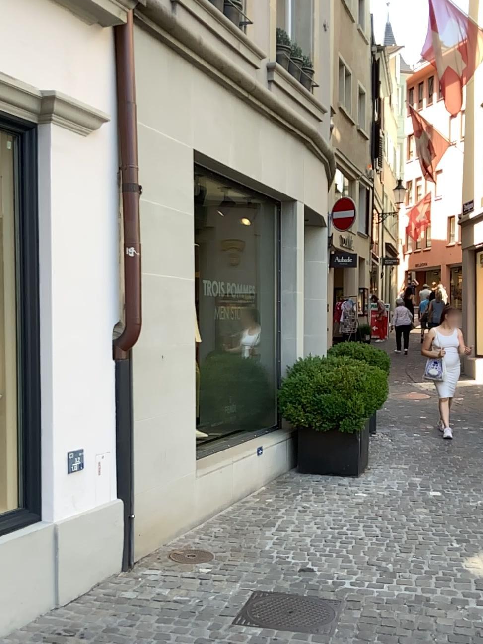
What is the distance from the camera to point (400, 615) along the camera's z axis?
4.00 meters

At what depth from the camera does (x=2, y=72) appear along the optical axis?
3.75 meters

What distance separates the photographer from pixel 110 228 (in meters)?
4.72

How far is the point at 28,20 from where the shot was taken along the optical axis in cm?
397

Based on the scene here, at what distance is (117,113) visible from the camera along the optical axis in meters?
4.71

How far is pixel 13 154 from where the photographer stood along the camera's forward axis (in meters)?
4.22

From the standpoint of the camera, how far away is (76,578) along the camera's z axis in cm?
428

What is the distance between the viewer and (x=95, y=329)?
456 cm
